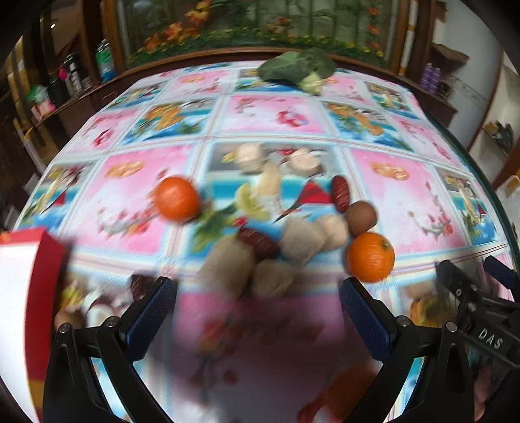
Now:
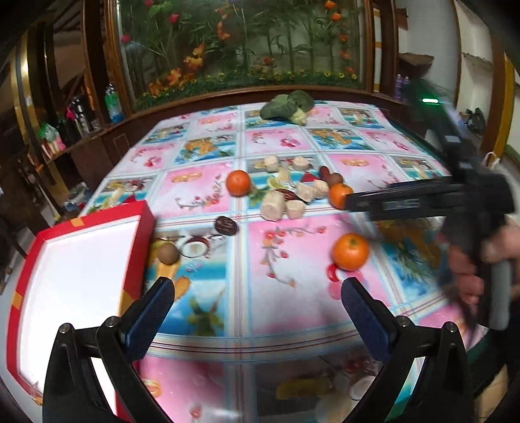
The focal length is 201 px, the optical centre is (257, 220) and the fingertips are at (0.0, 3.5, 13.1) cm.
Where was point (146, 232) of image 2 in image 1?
[50, 271]
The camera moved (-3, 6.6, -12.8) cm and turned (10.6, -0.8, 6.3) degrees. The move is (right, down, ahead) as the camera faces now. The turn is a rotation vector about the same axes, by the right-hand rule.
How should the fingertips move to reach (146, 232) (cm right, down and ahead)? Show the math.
In image 1: (50, 271)
Lens distortion: too large to triangulate
Estimated depth ≈ 20.2 cm
Right of the camera ≈ -12.6 cm
Down from the camera ≈ 1.4 cm
Offset = (right, down, depth) − fingertips = (-12.6, 1.4, 20.2) − (0.0, 3.5, 13.1) = (-12.6, -2.1, 7.1) cm
Between the fingers? no
